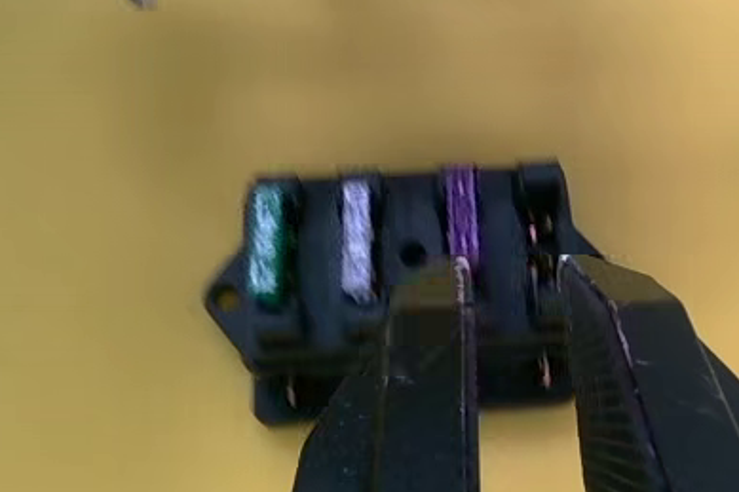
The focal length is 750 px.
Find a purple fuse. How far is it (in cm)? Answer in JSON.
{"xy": [460, 177], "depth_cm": 14.3}
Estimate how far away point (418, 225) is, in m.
0.142
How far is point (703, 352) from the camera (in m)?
0.069
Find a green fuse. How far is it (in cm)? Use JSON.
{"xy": [266, 215], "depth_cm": 14.1}
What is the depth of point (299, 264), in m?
0.141
